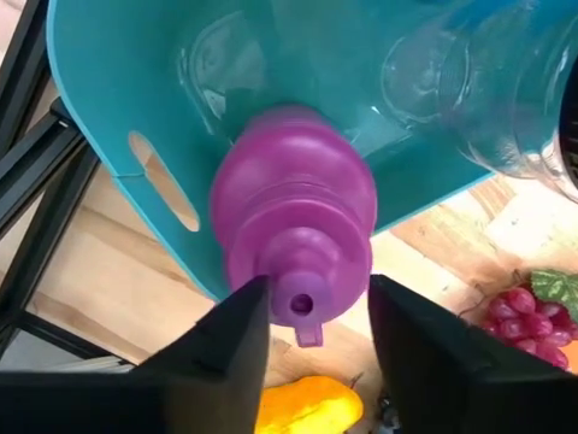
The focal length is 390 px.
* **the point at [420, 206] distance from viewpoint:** 9.1 in
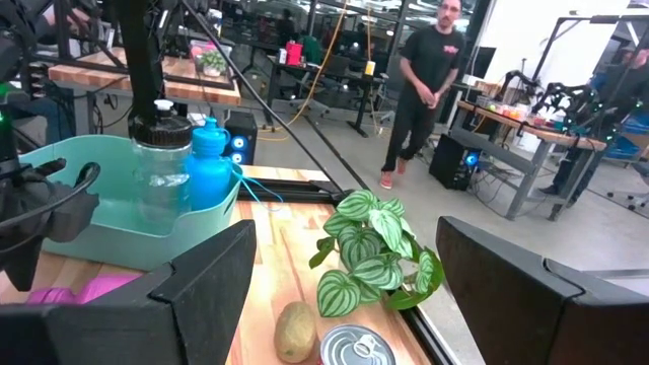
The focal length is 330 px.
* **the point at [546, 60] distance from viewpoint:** 153.8 in
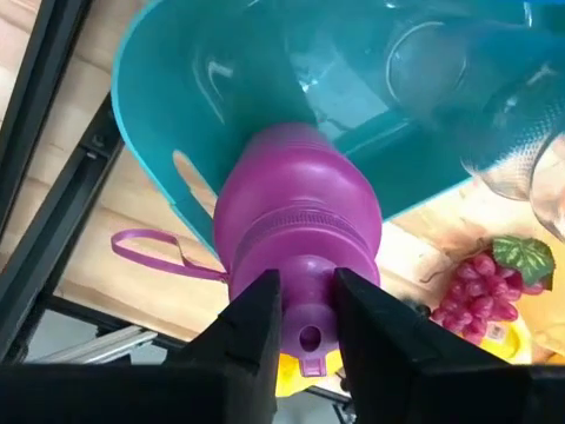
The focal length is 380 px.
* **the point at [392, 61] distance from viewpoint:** 10.5 in
